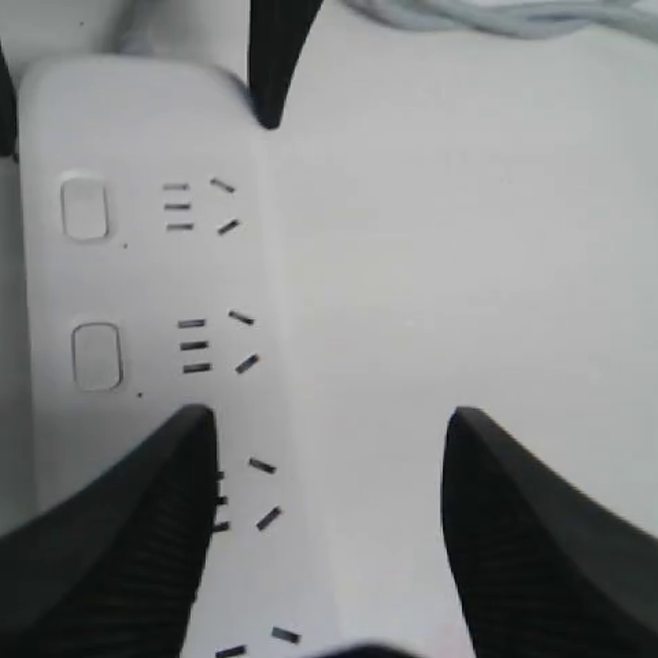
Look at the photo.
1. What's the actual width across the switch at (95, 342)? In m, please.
0.012 m
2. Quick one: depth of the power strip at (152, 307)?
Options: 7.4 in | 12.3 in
7.4 in
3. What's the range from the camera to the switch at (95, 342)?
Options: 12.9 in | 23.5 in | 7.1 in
7.1 in
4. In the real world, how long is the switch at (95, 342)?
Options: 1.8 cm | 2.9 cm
1.8 cm
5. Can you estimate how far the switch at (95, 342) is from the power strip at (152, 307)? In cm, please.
1.8 cm
